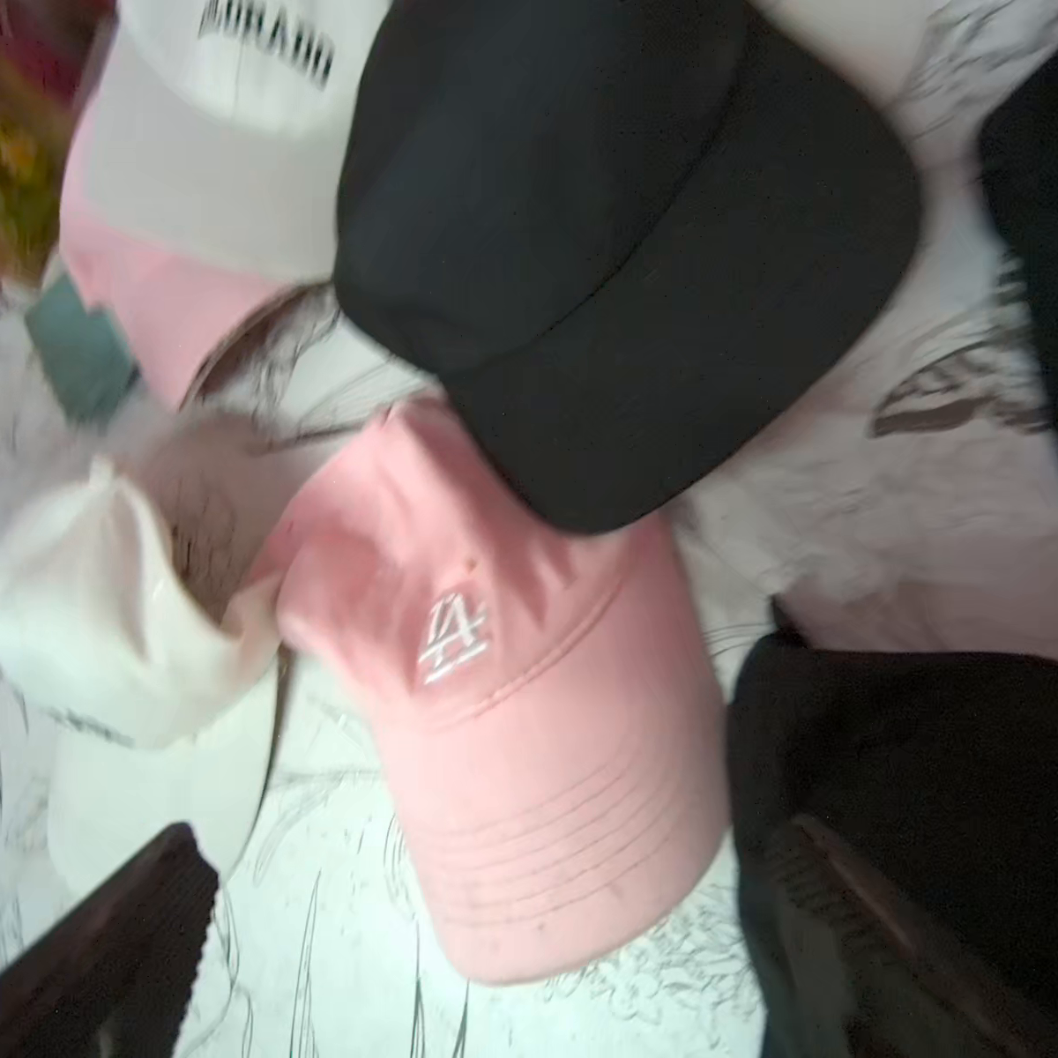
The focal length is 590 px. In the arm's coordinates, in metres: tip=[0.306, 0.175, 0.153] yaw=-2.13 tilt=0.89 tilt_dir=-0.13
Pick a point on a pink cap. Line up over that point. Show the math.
Pink cap: pixel (511, 641)
Where the gripper would land: (648, 800)
Offset right in the picture ≈ -0.038 m
Offset up in the picture ≈ 0.046 m
Picture right, in the arm's axes = (cos(yaw), sin(yaw)) = (cos(-2.13), sin(-2.13)) = (-0.531, -0.848)
Picture up, in the arm's axes = (-sin(yaw), cos(yaw)) = (0.848, -0.531)
Move = offset right × picture right + offset up × picture up = -0.038 × (-0.531, -0.848) + 0.046 × (0.848, -0.531) = (0.059, 0.008) m
Target = tip + move = (0.306, 0.175) + (0.059, 0.008) = (0.365, 0.183) m
Length of the move = √(0.059² + 0.008²) = 0.060 m
Lined up already (within 0.02 m)? 0.060 ≥ 0.02, so no
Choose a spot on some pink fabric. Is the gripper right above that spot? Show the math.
Pink fabric: pixel (182, 306)
Where the gripper would land: (648, 800)
Offset right in the picture ≈ -0.239 m
Offset up in the picture ≈ 0.233 m
Picture right, in the arm's axes = (cos(yaw), sin(yaw)) = (cos(-2.13), sin(-2.13)) = (-0.531, -0.848)
Picture up, in the arm's axes = (-sin(yaw), cos(yaw)) = (0.848, -0.531)
Move = offset right × picture right + offset up × picture up = -0.239 × (-0.531, -0.848) + 0.233 × (0.848, -0.531) = (0.324, 0.079) m
Target = tip + move = (0.306, 0.175) + (0.324, 0.079) = (0.630, 0.254) m
Length of the move = √(0.324² + 0.079²) = 0.333 m
Lined up (within 0.02 m)? 0.333 ≥ 0.02, so no
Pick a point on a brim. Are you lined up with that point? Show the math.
Brim: pixel (763, 273)
Where the gripper would land: (648, 800)
Offset right in the picture ≈ 0.055 m
Offset up in the picture ≈ 0.152 m
Picture right, in the arm's axes = (cos(yaw), sin(yaw)) = (cos(-2.13), sin(-2.13)) = (-0.531, -0.848)
Picture up, in the arm's axes = (-sin(yaw), cos(yaw)) = (0.848, -0.531)
Move = offset right × picture right + offset up × picture up = 0.055 × (-0.531, -0.848) + 0.152 × (0.848, -0.531) = (0.100, -0.127) m
Target = tip + move = (0.306, 0.175) + (0.100, -0.127) = (0.406, 0.048) m
Length of the move = √(0.100² + (-0.127)²) = 0.162 m
Lined up (within 0.02 m)? 0.162 ≥ 0.02, so no
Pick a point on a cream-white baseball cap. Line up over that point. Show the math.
Cream-white baseball cap: pixel (223, 104)
Where the gripper would land: (648, 800)
Offset right in the picture ≈ -0.182 m
Offset up in the picture ≈ 0.308 m
Picture right, in the arm's axes = (cos(yaw), sin(yaw)) = (cos(-2.13), sin(-2.13)) = (-0.531, -0.848)
Picture up, in the arm's axes = (-sin(yaw), cos(yaw)) = (0.848, -0.531)
Move = offset right × picture right + offset up × picture up = -0.182 × (-0.531, -0.848) + 0.308 × (0.848, -0.531) = (0.358, -0.009) m
Target = tip + move = (0.306, 0.175) + (0.358, -0.009) = (0.664, 0.166) m
Length of the move = √(0.358² + (-0.009)²) = 0.358 m
Lined up already (within 0.02 m)? 0.358 ≥ 0.02, so no
